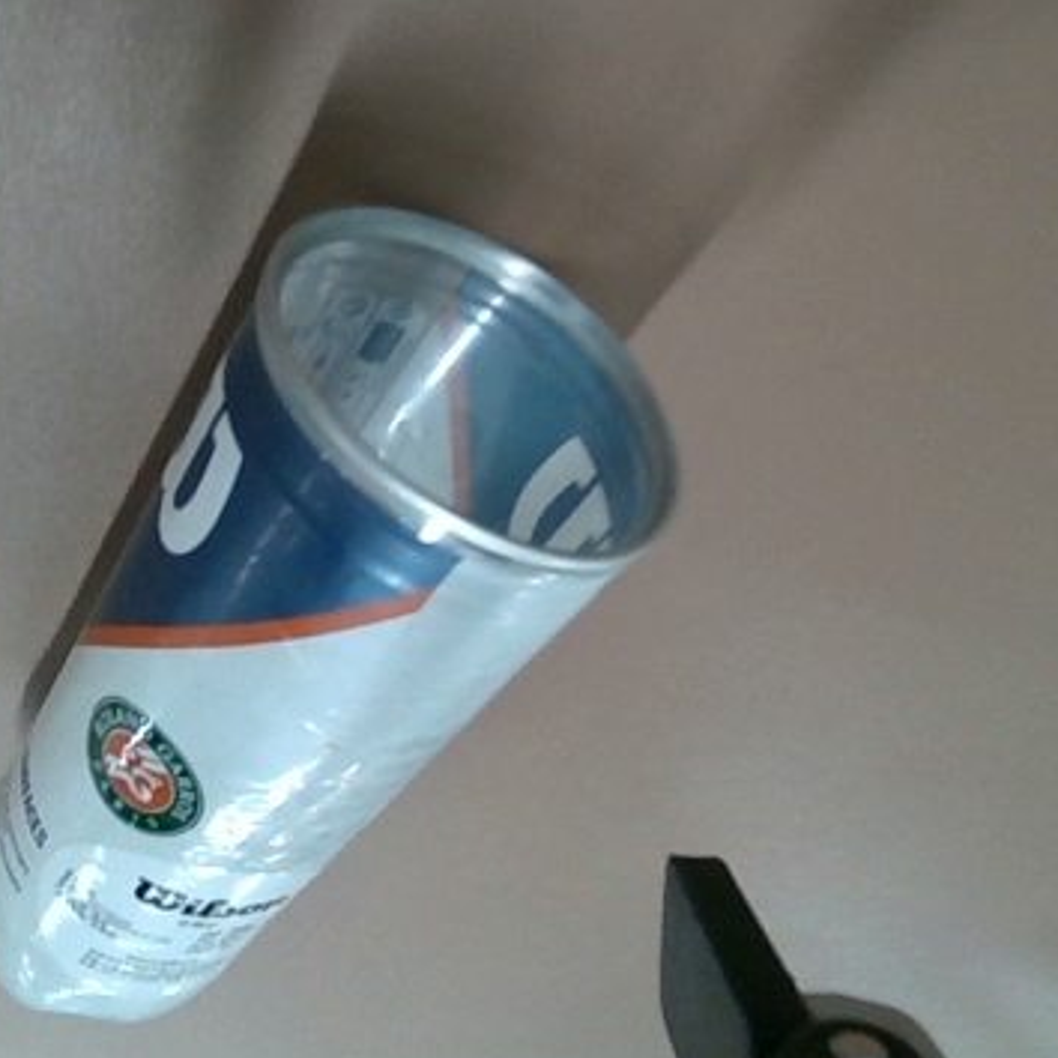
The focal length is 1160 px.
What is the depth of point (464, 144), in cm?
19.6
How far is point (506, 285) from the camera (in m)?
0.197
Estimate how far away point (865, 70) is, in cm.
19.0
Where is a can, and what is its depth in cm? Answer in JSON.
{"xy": [246, 647], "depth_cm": 18.5}
